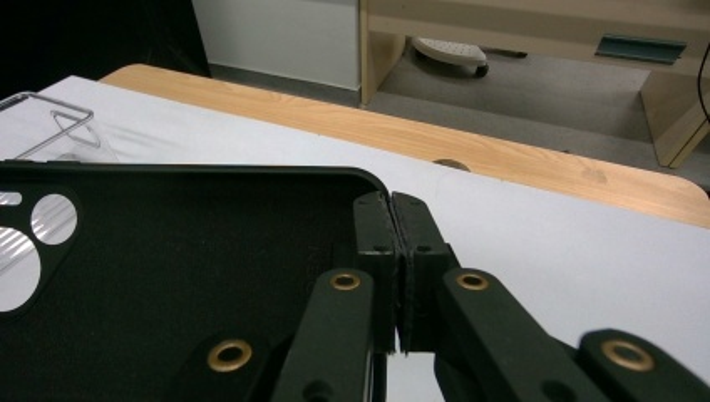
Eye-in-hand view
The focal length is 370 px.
Operator: depth from camera for the spot at pixel x=565, y=148
Robot: 1.382 meters
Operator: depth from camera for the spot at pixel x=245, y=185
Robot: 0.100 meters
Operator: depth from camera for the spot at pixel x=64, y=339
Robot: 0.103 meters
Operator: depth from camera for the spot at pixel x=546, y=345
Robot: 0.052 meters
Operator: depth from camera for the spot at pixel x=643, y=149
Robot: 1.367 meters
Operator: depth from camera for the spot at pixel x=25, y=82
Robot: 1.089 meters
Operator: How far back from the lens is the spot at pixel x=545, y=287?
Robot: 0.274 meters
